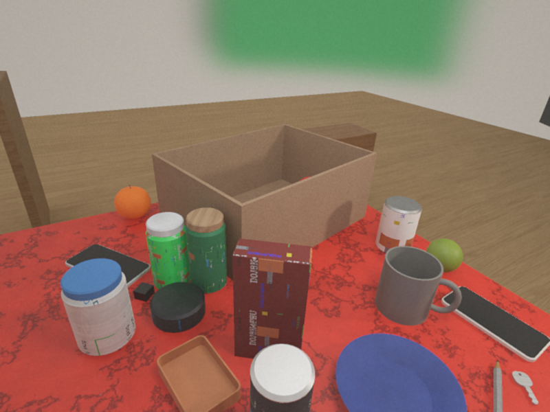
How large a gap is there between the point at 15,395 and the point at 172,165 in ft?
1.388

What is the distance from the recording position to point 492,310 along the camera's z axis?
595 mm

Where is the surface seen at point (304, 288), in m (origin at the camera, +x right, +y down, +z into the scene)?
(0.036, 0.101, 0.424)

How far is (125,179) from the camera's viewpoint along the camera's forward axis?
2.706 m

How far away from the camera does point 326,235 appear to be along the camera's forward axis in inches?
30.48

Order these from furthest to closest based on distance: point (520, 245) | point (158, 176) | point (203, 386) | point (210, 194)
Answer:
point (520, 245) → point (158, 176) → point (210, 194) → point (203, 386)

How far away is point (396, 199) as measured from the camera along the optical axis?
725mm

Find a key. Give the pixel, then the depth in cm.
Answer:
(524, 383), 47.9 cm

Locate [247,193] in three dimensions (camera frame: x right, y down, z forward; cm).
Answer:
(-7.7, -3.5, 95.9)

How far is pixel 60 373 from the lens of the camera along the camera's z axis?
46.8 cm

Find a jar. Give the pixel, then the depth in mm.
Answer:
(207,248), 560 mm

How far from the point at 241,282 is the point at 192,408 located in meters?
0.168

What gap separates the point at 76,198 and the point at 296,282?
2440mm

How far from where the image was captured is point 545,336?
0.548 meters

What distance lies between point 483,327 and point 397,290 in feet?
0.519

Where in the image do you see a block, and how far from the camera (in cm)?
[144,292], 58.3 cm

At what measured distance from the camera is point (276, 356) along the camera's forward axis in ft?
1.191

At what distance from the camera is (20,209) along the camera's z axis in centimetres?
224.8

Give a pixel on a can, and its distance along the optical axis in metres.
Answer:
(177, 307), 0.534 metres

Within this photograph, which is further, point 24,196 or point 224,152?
point 24,196

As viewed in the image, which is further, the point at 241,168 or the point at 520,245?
the point at 520,245
